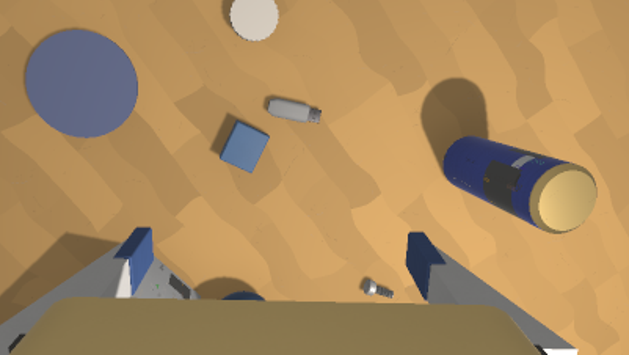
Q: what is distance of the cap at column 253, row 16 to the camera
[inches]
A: 14.7 inches, roughly.
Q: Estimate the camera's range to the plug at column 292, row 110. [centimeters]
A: Roughly 40.6 centimeters from the viewpoint.
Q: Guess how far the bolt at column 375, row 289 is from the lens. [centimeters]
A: About 46.5 centimeters.
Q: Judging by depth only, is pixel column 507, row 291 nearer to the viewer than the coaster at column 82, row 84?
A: no
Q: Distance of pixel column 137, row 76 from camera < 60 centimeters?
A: yes
